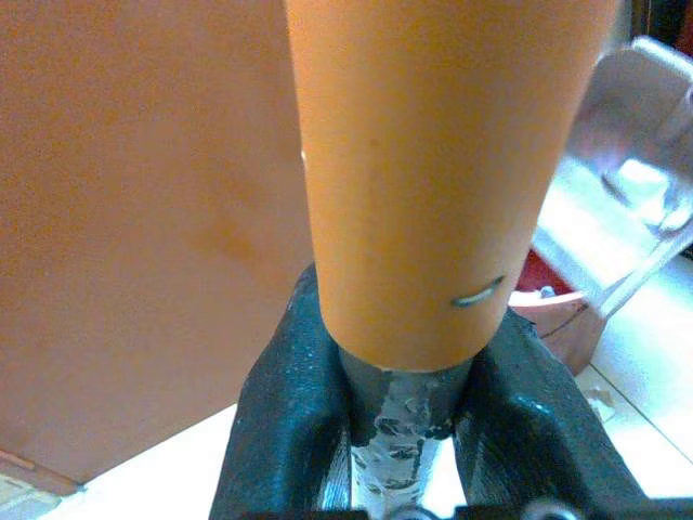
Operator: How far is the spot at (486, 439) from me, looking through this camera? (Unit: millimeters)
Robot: 65mm
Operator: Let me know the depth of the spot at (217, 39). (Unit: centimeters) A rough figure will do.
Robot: 50cm
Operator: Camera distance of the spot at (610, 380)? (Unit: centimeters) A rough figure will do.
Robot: 77cm
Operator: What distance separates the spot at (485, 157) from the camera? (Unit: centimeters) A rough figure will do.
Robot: 5cm
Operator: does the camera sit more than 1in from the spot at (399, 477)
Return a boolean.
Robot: true
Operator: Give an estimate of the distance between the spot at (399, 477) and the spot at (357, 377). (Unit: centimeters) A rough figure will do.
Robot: 3cm
